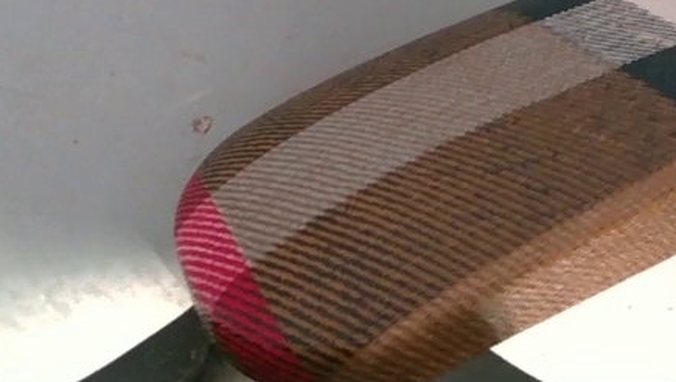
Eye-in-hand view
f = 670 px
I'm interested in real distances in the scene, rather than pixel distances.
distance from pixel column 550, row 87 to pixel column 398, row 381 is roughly 4.9 cm
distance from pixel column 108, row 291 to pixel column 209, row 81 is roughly 5.1 cm
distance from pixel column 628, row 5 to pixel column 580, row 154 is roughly 4.1 cm
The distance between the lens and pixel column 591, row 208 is 8.4 cm.
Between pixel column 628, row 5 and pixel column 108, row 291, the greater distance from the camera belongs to pixel column 108, row 291.
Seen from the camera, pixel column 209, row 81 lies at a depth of 13.2 cm.
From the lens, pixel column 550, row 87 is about 10.1 cm away.
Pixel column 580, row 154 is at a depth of 9.0 cm.
